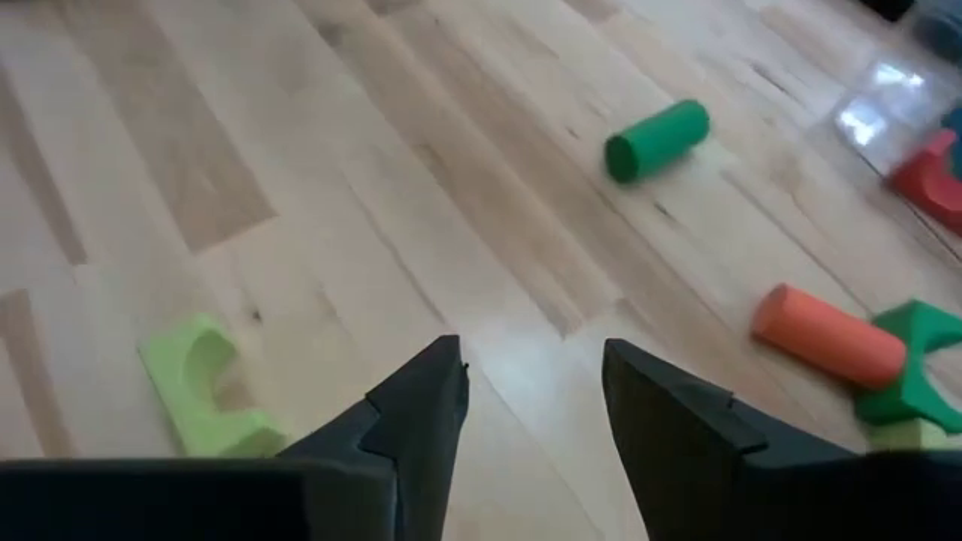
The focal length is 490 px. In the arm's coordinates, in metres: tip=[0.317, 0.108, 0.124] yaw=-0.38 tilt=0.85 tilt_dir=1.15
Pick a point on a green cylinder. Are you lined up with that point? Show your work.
Green cylinder: at (656, 142)
Going straight down, the gripper lands at: (498, 446)
Error right in the picture ~ 0.090 m
Error up in the picture ~ 0.164 m
Picture right, in the arm's axes = (cos(yaw), sin(yaw)) = (cos(-0.38), sin(-0.38)) = (0.929, -0.371)
Picture up, in the arm's axes = (-sin(yaw), cos(yaw)) = (0.371, 0.929)
Move = error right * picture right + error up * picture up = 0.090 * (0.929, -0.371) + 0.164 * (0.371, 0.929) = (0.144, 0.119) m
Target = tip + move = (0.317, 0.108) + (0.144, 0.119) = (0.461, 0.227) m
Length of the move = sqrt(0.144**2 + 0.119**2) = 0.187 m
Lined up (within 0.02 m)? 0.187 >= 0.02, so no
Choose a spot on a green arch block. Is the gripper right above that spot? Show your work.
Green arch block: at (926, 328)
Going straight down, the gripper lands at: (498, 446)
Error right in the picture ~ 0.210 m
Error up in the picture ~ 0.054 m
Picture right, in the arm's axes = (cos(yaw), sin(yaw)) = (cos(-0.38), sin(-0.38)) = (0.929, -0.371)
Picture up, in the arm's axes = (-sin(yaw), cos(yaw)) = (0.371, 0.929)
Move = error right * picture right + error up * picture up = 0.210 * (0.929, -0.371) + 0.054 * (0.371, 0.929) = (0.215, -0.028) m
Target = tip + move = (0.317, 0.108) + (0.215, -0.028) = (0.532, 0.080) m
Length of the move = sqrt(0.215**2 + (-0.028)**2) = 0.217 m
Lined up (within 0.02 m)? 0.217 >= 0.02, so no
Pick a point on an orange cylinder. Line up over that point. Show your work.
Orange cylinder: at (800, 323)
Going straight down, the gripper lands at: (498, 446)
Error right in the picture ~ 0.146 m
Error up in the picture ~ 0.055 m
Picture right, in the arm's axes = (cos(yaw), sin(yaw)) = (cos(-0.38), sin(-0.38)) = (0.929, -0.371)
Picture up, in the arm's axes = (-sin(yaw), cos(yaw)) = (0.371, 0.929)
Move = error right * picture right + error up * picture up = 0.146 * (0.929, -0.371) + 0.055 * (0.371, 0.929) = (0.156, -0.003) m
Target = tip + move = (0.317, 0.108) + (0.156, -0.003) = (0.473, 0.105) m
Length of the move = sqrt(0.156**2 + (-0.003)**2) = 0.156 m
Lined up already (within 0.02 m)? 0.156 >= 0.02, so no
